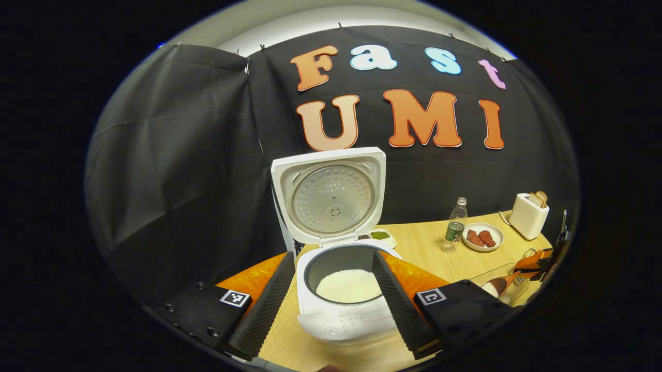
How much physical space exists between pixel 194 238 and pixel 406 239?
84.5cm

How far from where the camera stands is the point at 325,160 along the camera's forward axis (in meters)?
0.311

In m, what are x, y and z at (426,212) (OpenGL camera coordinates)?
(0.471, -0.134, -0.709)

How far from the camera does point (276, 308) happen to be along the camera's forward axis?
8.1 centimetres

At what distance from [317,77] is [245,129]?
20.19 inches

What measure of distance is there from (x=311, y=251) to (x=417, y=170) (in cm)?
58.7

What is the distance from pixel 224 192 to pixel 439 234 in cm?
96.6

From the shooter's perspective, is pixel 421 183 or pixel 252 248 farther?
pixel 252 248

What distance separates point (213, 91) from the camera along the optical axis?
1.755 feet

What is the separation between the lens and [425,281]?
7.9 cm

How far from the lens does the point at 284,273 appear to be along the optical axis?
0.364ft

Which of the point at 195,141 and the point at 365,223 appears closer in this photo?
the point at 365,223

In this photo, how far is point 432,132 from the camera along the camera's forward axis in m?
0.583

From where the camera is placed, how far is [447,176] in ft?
2.038

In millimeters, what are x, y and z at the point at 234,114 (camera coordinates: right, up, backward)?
(-519, 452, -699)

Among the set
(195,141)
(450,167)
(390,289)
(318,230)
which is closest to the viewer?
(390,289)

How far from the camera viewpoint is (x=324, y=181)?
0.341 metres

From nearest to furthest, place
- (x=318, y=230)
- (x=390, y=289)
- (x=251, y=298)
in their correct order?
(x=251, y=298), (x=390, y=289), (x=318, y=230)

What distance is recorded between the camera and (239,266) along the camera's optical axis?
0.657 meters

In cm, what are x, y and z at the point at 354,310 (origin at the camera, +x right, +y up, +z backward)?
(4.0, -23.1, -20.2)

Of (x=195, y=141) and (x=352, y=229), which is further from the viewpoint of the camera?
(x=195, y=141)

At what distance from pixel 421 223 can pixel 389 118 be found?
0.563 m

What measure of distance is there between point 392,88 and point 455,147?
0.414 m
